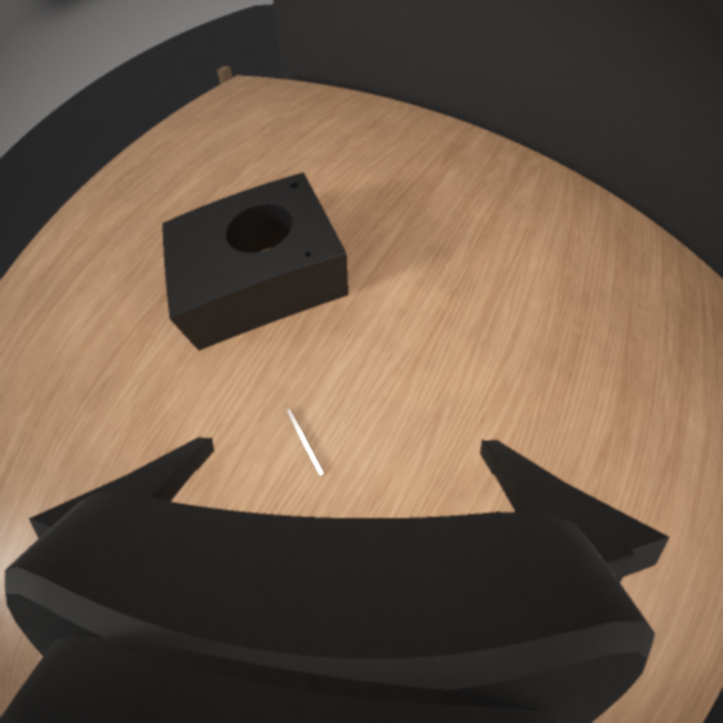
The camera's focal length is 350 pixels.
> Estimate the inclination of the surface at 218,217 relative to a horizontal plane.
0 degrees.
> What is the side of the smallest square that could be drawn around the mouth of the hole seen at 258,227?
0.052 m.
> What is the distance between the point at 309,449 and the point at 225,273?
0.134 m.
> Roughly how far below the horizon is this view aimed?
67 degrees.
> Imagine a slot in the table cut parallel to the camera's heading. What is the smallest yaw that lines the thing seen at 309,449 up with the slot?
30 degrees.
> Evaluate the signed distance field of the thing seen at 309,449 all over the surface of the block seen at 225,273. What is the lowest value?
0.073 m.
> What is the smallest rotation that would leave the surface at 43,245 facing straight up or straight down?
0 degrees.
